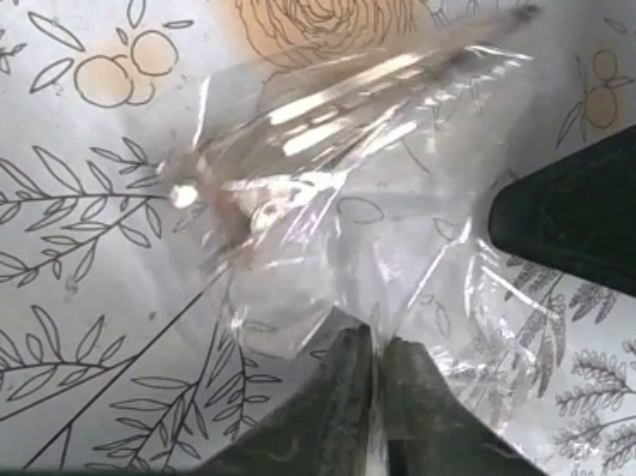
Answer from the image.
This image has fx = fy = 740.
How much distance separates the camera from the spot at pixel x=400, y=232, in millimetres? 158
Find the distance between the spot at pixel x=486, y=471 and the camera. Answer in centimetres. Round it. 8
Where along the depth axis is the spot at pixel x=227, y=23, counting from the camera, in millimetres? 143
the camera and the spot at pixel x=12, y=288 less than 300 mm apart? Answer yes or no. Yes.
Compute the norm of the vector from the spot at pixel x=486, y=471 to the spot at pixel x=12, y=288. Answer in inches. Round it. 3
